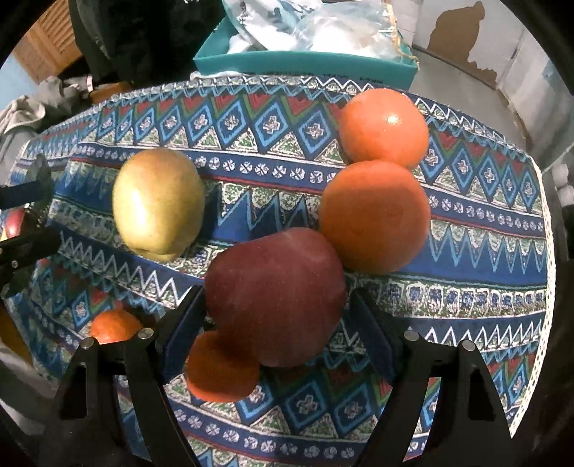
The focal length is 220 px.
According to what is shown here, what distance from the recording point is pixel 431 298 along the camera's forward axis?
130 millimetres

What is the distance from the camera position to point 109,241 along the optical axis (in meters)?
0.164

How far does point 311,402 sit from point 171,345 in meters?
0.109

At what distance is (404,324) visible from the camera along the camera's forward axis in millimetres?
128

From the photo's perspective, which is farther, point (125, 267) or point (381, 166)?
point (125, 267)

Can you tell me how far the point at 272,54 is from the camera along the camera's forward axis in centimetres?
23.9

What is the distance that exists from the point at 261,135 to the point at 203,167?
5.6cm

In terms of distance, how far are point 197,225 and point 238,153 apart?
0.074m

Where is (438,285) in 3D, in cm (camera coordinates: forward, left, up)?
(13.1, -12.1, -4.0)

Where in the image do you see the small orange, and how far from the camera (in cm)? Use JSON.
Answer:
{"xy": [222, 370], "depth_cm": 9.8}

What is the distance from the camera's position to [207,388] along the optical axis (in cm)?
9.5

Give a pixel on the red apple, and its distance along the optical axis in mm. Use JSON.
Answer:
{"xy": [274, 296], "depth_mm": 78}

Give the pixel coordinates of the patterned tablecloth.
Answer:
(466,298)

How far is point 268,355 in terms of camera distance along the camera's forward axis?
84 millimetres

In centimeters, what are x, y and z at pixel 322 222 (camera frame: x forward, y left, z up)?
(12.2, -2.5, 0.6)

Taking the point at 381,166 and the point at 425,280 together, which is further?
the point at 425,280

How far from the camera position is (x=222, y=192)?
17.0 centimetres

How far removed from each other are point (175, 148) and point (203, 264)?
0.114 m

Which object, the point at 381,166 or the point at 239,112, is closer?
the point at 381,166

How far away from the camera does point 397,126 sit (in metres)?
0.105
